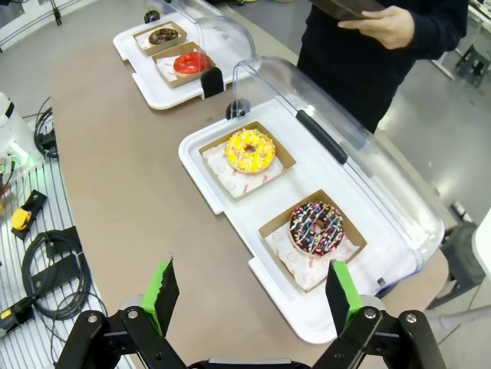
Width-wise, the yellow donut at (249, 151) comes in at 93 millimeters.
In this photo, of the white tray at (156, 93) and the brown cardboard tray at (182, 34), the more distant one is the brown cardboard tray.
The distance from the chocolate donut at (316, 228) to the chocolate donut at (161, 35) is 716 millimeters.
